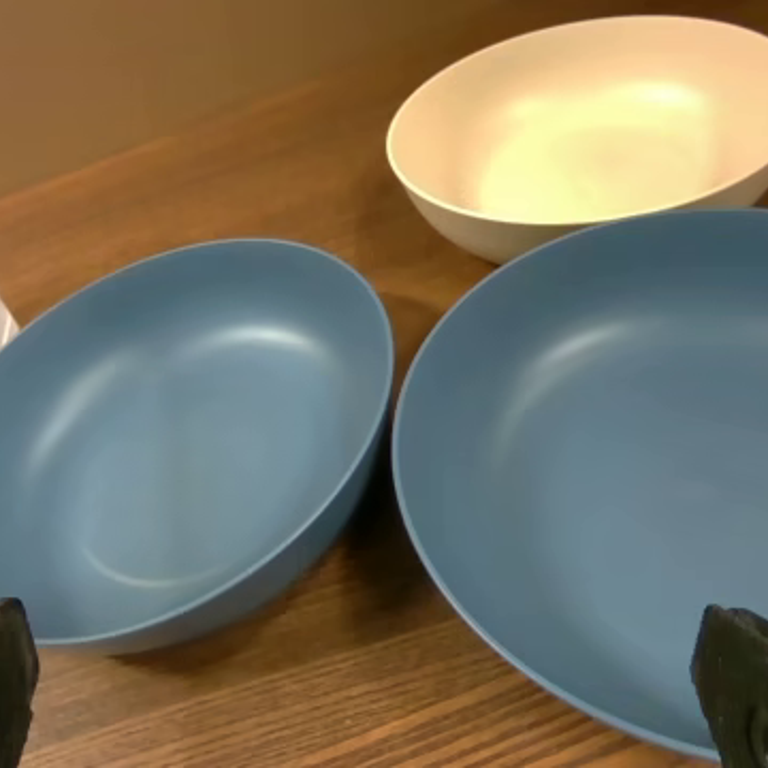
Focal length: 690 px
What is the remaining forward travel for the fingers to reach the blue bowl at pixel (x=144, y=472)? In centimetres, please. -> 19.3 cm
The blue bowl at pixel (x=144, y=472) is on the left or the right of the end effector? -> left
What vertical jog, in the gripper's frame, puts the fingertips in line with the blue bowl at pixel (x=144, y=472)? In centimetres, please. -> 9.5 cm down
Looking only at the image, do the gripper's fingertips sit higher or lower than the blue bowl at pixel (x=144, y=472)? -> lower
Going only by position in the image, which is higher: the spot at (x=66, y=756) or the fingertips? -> the fingertips
